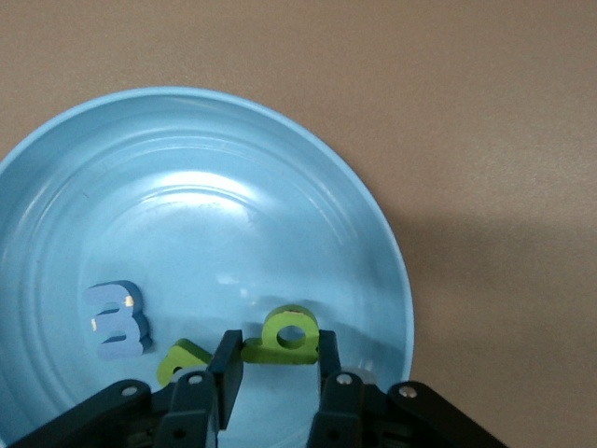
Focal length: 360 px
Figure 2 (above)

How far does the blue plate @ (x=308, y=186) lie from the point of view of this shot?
16cm
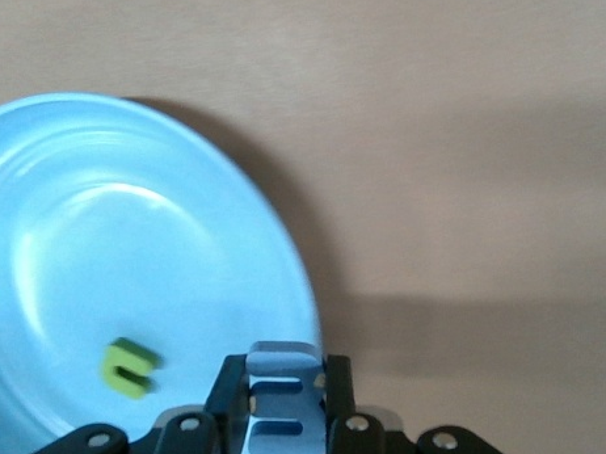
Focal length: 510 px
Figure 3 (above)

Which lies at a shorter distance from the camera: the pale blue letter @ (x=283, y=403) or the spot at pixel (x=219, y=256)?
the pale blue letter @ (x=283, y=403)
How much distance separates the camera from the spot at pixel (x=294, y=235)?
22cm
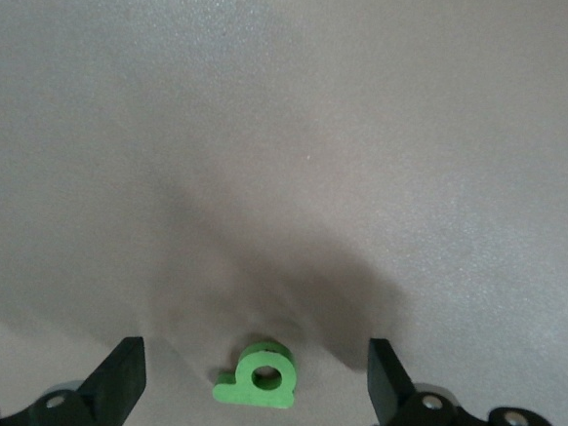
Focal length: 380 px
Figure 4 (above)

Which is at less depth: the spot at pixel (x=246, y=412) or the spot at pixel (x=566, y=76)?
the spot at pixel (x=566, y=76)
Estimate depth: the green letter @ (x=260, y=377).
15cm
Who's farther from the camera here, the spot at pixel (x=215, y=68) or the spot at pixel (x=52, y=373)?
the spot at pixel (x=52, y=373)
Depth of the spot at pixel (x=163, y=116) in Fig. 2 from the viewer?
15cm
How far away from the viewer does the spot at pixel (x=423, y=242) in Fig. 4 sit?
14cm
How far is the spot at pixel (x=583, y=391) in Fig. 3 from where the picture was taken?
20cm
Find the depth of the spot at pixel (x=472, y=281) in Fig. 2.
17cm
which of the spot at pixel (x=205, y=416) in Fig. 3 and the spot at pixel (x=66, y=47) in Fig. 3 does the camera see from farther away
the spot at pixel (x=66, y=47) in Fig. 3
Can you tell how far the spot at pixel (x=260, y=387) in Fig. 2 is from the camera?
18cm
